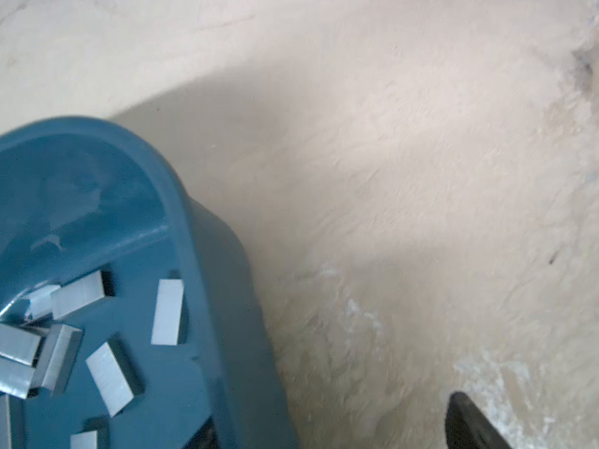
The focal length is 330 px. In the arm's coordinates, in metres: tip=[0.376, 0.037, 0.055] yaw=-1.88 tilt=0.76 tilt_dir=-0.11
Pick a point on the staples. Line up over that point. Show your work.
Staples: pixel (109, 378)
Spot straight below the gripper: (360, 392)
Error right in the picture ≈ -0.104 m
Error up in the picture ≈ 0.004 m
Picture right, in the arm's axes = (cos(yaw), sin(yaw)) = (cos(-1.88), sin(-1.88)) = (-0.304, -0.953)
Picture up, in the arm's axes = (-sin(yaw), cos(yaw)) = (0.953, -0.304)
Move = error right * picture right + error up * picture up = -0.104 * (-0.304, -0.953) + 0.004 * (0.953, -0.304) = (0.035, 0.098) m
Goal = tip + move = (0.376, 0.037) + (0.035, 0.098) = (0.411, 0.135) m
Length of the move = sqrt(0.035^2 + 0.098^2) = 0.104 m
Lined up before moving (within 0.02 m)? 0.104 >= 0.02, so no
